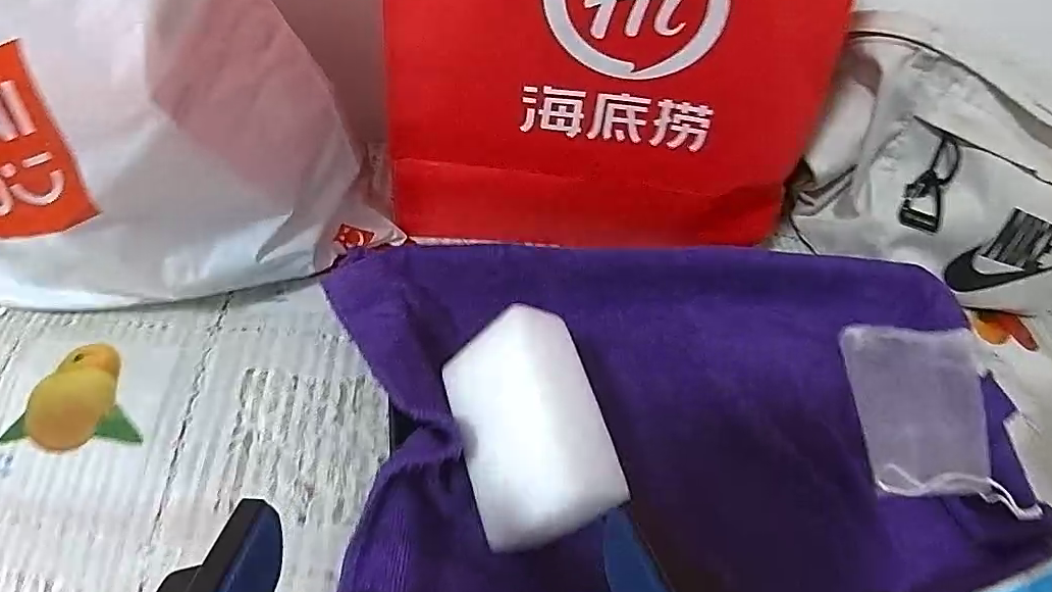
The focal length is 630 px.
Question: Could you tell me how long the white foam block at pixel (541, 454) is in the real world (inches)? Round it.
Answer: About 3 inches, I think.

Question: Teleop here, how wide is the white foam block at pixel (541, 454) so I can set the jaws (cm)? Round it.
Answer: 5 centimetres or so.

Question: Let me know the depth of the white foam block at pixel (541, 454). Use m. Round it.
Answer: Depth: 0.21 metres.

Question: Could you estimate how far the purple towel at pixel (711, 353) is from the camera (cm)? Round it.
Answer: Its depth is about 30 centimetres.

